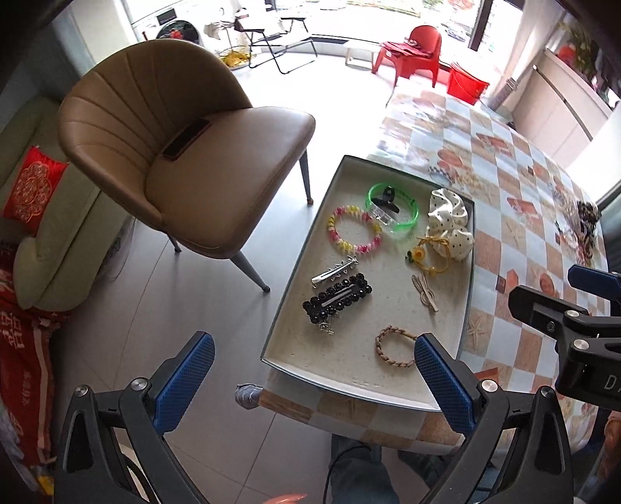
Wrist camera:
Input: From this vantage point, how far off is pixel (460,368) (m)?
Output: I'd say 0.076 m.
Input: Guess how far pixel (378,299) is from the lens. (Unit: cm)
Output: About 27.7 cm from the camera.
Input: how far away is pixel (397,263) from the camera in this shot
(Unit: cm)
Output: Roughly 29.1 cm from the viewpoint.
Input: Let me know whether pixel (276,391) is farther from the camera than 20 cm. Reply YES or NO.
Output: YES
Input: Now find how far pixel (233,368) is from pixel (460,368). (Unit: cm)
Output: Just about 86.5 cm.
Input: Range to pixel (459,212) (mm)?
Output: Close to 284 mm.
